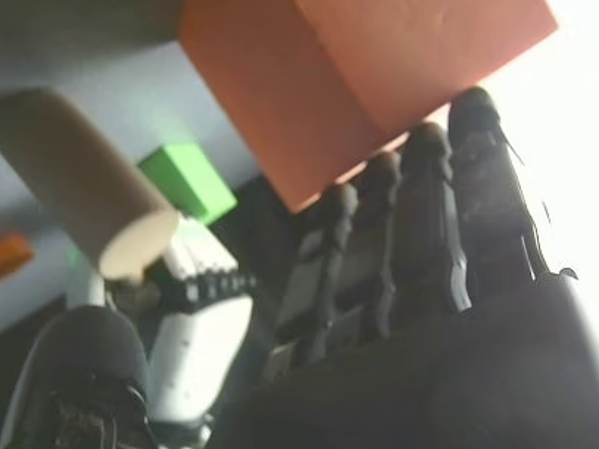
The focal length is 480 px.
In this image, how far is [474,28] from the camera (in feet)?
0.592

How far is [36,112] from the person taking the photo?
21.3cm

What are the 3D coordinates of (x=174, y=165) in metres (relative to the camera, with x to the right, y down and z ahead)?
(-0.096, -0.045, 0.388)

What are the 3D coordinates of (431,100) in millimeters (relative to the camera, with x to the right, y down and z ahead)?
(45, -42, 168)

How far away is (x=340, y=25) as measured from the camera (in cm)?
16.5

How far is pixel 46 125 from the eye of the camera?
0.211m

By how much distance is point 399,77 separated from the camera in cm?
16.7

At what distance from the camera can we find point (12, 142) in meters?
0.213

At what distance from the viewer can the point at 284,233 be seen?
0.914 m

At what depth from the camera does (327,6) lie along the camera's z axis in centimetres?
16.5

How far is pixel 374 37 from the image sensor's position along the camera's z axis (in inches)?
6.58
